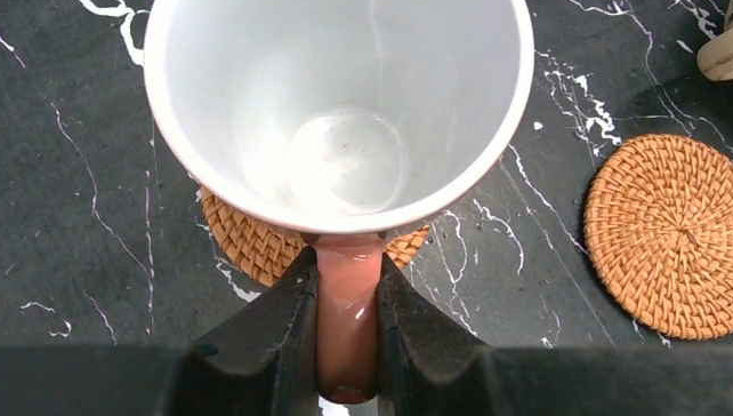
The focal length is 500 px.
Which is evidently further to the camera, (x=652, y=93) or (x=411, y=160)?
(x=652, y=93)

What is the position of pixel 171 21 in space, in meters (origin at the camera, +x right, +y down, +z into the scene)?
(-0.041, -0.039, 0.101)

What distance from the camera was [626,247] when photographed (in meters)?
0.23

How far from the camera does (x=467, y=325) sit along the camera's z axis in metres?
0.22

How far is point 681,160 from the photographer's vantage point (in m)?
0.25

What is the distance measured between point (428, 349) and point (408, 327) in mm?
12

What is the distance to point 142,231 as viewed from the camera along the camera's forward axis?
21.1cm

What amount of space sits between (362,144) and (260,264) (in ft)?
0.26

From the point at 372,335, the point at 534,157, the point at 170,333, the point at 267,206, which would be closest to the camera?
the point at 267,206

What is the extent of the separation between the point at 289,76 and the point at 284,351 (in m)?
0.09

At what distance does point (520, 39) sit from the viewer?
0.11 m

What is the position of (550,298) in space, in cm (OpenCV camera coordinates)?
(8.5, 4.2, 22.9)

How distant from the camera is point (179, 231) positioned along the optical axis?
0.21m

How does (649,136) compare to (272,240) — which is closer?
(272,240)

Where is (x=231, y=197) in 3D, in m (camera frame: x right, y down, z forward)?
(-0.026, -0.002, 0.094)

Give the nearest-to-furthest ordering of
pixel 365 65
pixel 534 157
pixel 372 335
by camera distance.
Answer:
pixel 372 335
pixel 365 65
pixel 534 157

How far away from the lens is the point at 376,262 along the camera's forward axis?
0.402ft

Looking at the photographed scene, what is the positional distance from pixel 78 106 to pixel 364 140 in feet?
0.47

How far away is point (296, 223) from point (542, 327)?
16.8 centimetres

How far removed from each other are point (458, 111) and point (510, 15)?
0.03 meters

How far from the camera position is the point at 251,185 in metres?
0.13

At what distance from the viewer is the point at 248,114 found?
0.449 ft
